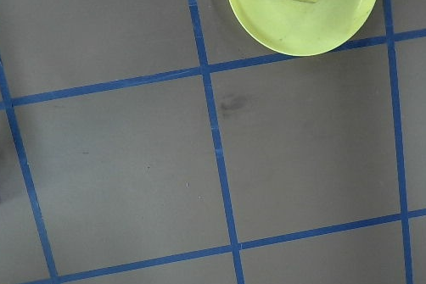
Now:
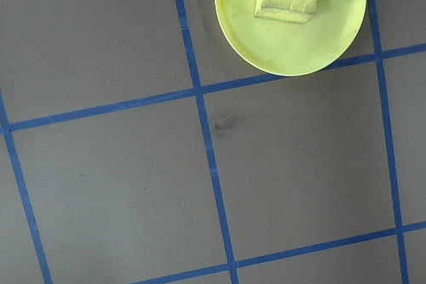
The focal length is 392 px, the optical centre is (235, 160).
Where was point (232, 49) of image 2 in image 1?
[240, 27]
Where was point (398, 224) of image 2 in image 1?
[403, 210]
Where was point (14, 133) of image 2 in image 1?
[16, 108]
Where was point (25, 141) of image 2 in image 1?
[27, 116]
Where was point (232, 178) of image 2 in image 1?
[237, 159]
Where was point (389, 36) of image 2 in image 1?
[402, 18]
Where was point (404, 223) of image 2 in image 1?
[409, 209]
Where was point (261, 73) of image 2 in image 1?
[270, 52]
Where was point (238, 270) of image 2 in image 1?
[242, 251]
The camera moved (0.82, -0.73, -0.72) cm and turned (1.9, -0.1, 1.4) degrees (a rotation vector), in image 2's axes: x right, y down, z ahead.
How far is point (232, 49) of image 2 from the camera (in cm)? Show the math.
Match in image 1: (240, 27)
Lens distortion: small
Corrected for the turn = (240, 27) rotated by (-1.9, 0.1, -1.4) degrees = (238, 41)
Disparity in y = 41 - 49 = -8 px, too small to triangulate
Depth ≈ 49.4 cm
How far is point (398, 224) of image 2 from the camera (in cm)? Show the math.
Match in image 1: (403, 210)
Lens distortion: small
Corrected for the turn = (403, 210) rotated by (-1.9, 0.1, -1.4) degrees = (406, 219)
Disparity in x = 406 - 398 = 8 px, too small to triangulate
Depth ≈ 54.7 cm
